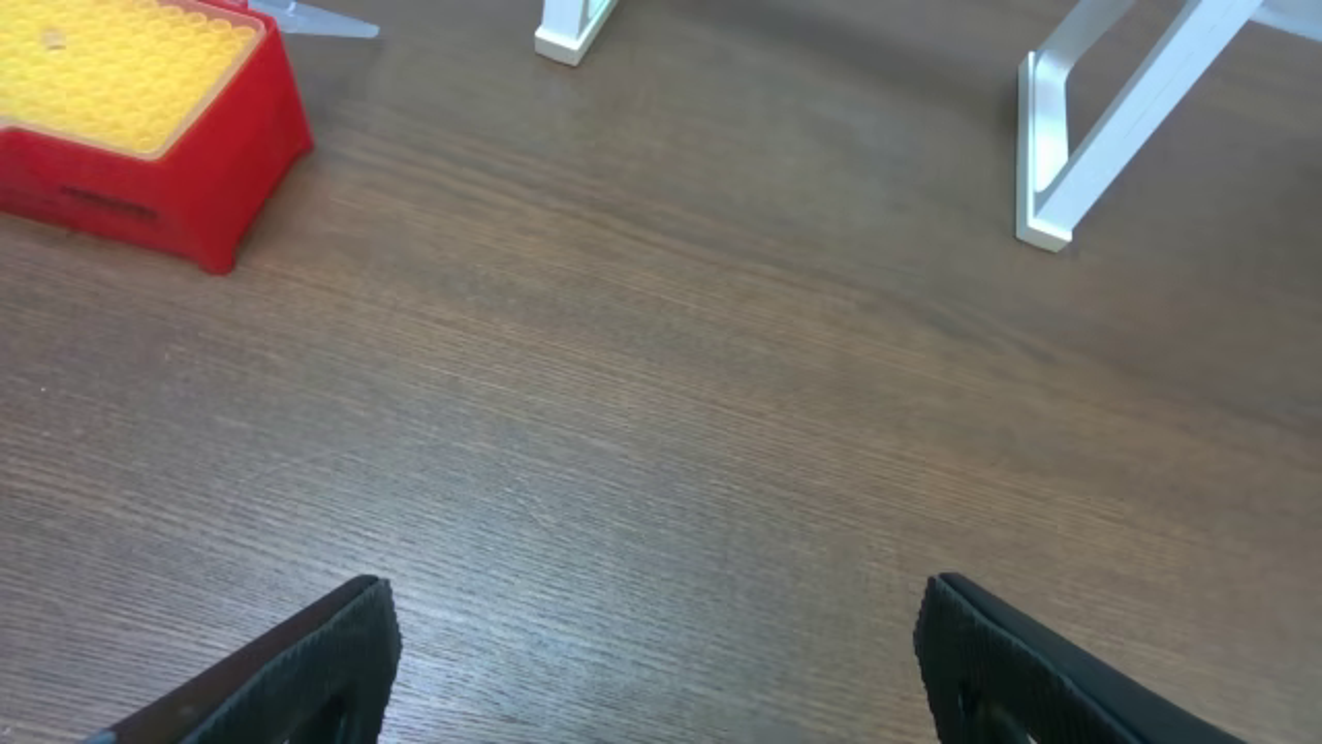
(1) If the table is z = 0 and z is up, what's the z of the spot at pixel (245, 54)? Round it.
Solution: 6cm.
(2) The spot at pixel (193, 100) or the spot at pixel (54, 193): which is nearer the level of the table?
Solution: The spot at pixel (54, 193).
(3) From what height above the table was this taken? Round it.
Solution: 25cm.
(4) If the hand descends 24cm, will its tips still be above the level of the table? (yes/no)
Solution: No.
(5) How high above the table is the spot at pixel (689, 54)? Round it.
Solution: 0cm.
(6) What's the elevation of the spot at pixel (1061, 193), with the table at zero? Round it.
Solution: 3cm.
